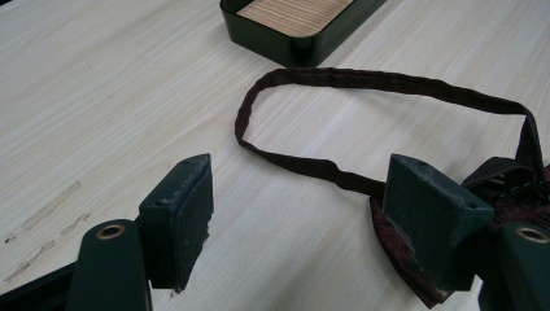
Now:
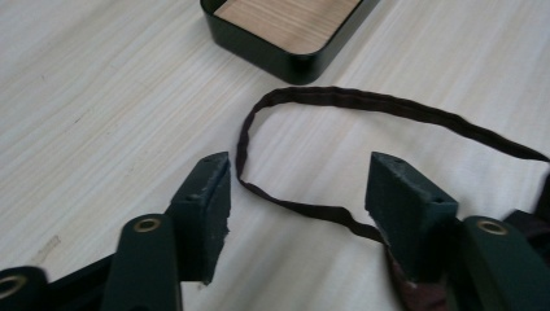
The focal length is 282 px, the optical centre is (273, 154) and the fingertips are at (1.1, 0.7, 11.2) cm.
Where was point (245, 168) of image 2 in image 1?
[247, 132]
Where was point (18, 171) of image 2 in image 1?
[58, 132]
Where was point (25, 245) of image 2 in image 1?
[52, 187]
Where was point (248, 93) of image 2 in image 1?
[255, 77]
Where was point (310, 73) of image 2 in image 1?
[311, 61]
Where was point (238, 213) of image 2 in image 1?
[233, 169]
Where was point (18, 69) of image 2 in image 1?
[72, 61]
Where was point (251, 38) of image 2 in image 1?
[258, 28]
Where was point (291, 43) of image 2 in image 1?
[293, 34]
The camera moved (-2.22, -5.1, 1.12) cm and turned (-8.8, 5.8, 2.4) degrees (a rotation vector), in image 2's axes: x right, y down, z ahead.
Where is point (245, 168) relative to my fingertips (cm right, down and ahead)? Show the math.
Same point in image 1: (247, 132)
Lens distortion: small
Without the rotation = (247, 132) rotated by (8.8, -5.8, -2.4) degrees = (215, 89)
Disparity in y = 89 - 168 = -79 px
Pixels from centre = 89 - 154 = -65 px
Depth = (focal length * move down - pixels from centre * move ahead) / disparity = (282 * (-5.1) - (-65) * 1.12) / (-79) = (-1438.2 - (-72.8)) / (-79) = -1365.4 / (-79) = 17.3 cm
Right of the camera = (x - centre x) * depth / focal length = (245 - 273) * 17.3 / 282 = -1.7 cm
Down from the camera = (y - centre y) * depth / focal length = (168 - 154) * 17.3 / 282 = 0.9 cm
From the fingertips = (right, down, depth) - fingertips = (-1.7, 0.9, 17.3) - (1.1, 0.7, 11.2) = (-2.8, 0.2, 6.1) cm
Between the fingers? no
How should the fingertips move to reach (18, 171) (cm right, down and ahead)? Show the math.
Same point in image 1: (58, 132)
Lens distortion: small
Without the rotation = (58, 132) rotated by (8.8, -5.8, -2.4) degrees = (1, 94)
Disparity in y = 94 - 171 = -77 px
Pixels from centre = 94 - 154 = -60 px
Depth = (focal length * move down - pixels from centre * move ahead) / disparity = (282 * (-5.1) - (-60) * 1.12) / (-77) = (-1438.2 - (-67.2)) / (-77) = -1371 / (-77) = 17.8 cm
Right of the camera ~ -16.3 cm
Down from the camera ~ 1.1 cm
From the fingertips = (right, down, depth) - fingertips = (-16.3, 1.1, 17.8) - (1.1, 0.7, 11.2) = (-17.4, 0.4, 6.6) cm
Between the fingers? no
